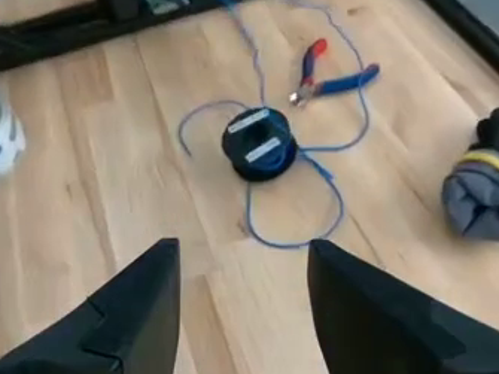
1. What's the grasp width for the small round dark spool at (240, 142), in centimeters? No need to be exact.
~6 cm
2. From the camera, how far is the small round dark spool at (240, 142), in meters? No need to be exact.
~0.45 m
